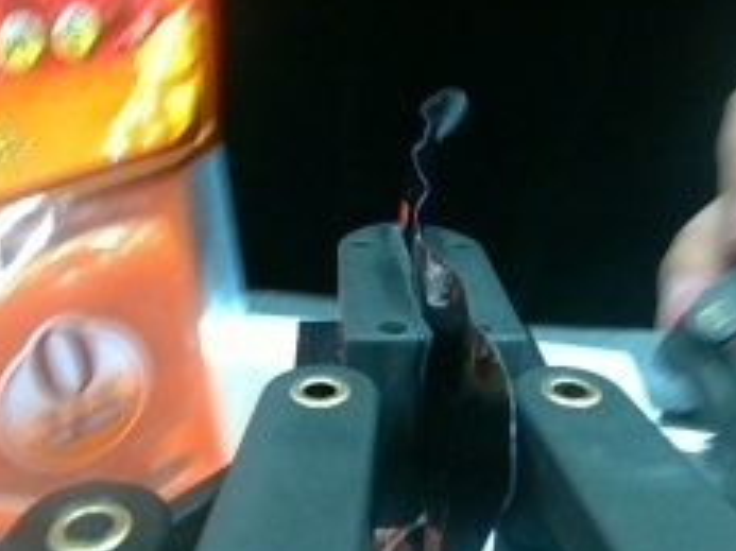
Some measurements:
| point 138,390 depth estimate (centimetres) | 17 |
| closer one (point 23,68, point 619,52) | point 23,68 |
| point 473,11 camera distance (centimetres) | 65 |
